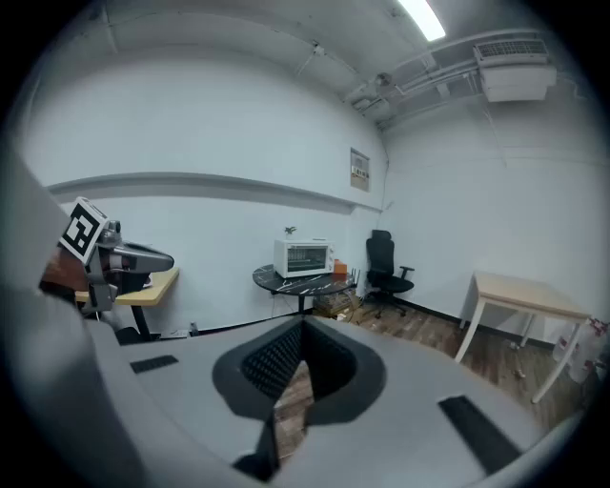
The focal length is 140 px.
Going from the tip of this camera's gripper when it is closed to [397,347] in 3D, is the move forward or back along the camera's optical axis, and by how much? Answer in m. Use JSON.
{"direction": "back", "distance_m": 0.046}

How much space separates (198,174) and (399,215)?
99.97 inches

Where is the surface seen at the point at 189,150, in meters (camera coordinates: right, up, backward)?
(-0.911, 0.730, -0.795)

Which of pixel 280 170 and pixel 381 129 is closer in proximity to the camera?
pixel 280 170

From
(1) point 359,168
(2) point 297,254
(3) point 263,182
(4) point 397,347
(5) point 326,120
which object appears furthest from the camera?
(1) point 359,168

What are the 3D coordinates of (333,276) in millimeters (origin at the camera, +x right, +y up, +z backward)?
(195, -247, -1085)

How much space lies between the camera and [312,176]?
139.9 cm

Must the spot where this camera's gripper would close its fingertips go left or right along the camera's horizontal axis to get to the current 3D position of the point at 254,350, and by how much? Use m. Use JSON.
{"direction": "left", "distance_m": 0.019}

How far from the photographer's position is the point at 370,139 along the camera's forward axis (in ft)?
6.16

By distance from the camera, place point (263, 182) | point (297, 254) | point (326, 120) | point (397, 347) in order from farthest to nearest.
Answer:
point (326, 120) > point (263, 182) > point (297, 254) > point (397, 347)

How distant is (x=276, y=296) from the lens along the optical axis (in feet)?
4.86

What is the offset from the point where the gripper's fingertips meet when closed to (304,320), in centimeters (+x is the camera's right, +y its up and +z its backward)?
(0.4, -0.3, 0.8)

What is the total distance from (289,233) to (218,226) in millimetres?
670

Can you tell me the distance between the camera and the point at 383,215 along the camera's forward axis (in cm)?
219.0

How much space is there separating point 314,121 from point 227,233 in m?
1.52

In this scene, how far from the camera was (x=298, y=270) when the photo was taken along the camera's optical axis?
0.99 m

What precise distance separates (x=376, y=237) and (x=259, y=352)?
2288 millimetres

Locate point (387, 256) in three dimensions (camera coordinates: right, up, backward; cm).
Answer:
(121.2, -18.1, -202.6)

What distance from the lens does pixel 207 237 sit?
108.5cm

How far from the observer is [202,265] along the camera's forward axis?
42.52 inches

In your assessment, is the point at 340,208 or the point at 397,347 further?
the point at 340,208

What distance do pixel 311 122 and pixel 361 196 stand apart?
3.678 feet

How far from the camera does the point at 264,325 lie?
0.293 ft

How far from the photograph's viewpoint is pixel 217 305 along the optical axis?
45.87 inches

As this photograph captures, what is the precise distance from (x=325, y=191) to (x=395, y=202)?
1334 mm

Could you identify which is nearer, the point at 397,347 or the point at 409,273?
the point at 397,347

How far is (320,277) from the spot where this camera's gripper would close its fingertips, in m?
0.97
